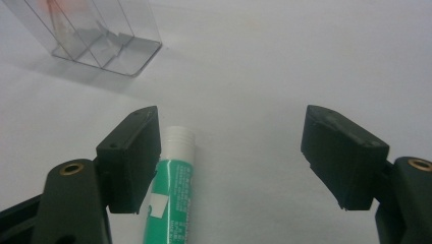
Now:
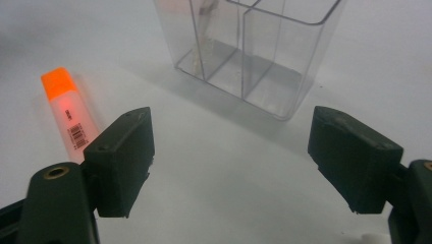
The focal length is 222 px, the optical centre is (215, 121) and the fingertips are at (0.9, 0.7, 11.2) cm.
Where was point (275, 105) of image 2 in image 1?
[130, 67]
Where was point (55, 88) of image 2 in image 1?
out of view
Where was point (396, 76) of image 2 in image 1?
[229, 32]
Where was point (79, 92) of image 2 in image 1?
out of view
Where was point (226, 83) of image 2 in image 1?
[92, 59]
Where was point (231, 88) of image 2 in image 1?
[94, 62]
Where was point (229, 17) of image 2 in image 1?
out of view
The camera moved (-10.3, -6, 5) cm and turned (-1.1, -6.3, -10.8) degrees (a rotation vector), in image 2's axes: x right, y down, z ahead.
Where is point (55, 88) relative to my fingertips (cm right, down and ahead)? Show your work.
Match in image 1: out of view, so can't triangulate
Depth ≈ 19.9 cm
Right of the camera ≈ -14.5 cm
Down from the camera ≈ -3.0 cm
Offset = (right, down, depth) - fingertips = (-14.5, -3.0, 19.9) - (0.9, 0.7, 11.2) = (-15.4, -3.7, 8.7) cm
Between the fingers? no
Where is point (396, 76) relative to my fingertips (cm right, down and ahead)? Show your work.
Match in image 1: (229, 32)
Lens distortion: small
Corrected for the turn = (229, 32) rotated by (1.1, 6.3, 10.8) degrees = (271, 32)
Disparity in x = 271 - 396 = -125 px
Pixels from centre = 271 - 215 = 56 px
Depth = (focal length · move right - pixels from centre · move ahead) / disparity = (222 · (-10.3) - 56 · 5) / (-125) = (-2286.6 - 280) / (-125) = -2566.6 / (-125) = 20.5 cm
Right of the camera ≈ 16.9 cm
Down from the camera ≈ -4.2 cm
Offset = (right, down, depth) - fingertips = (16.9, -4.2, 20.5) - (0.9, 0.7, 11.2) = (16.0, -4.9, 9.3) cm
Between the fingers? no
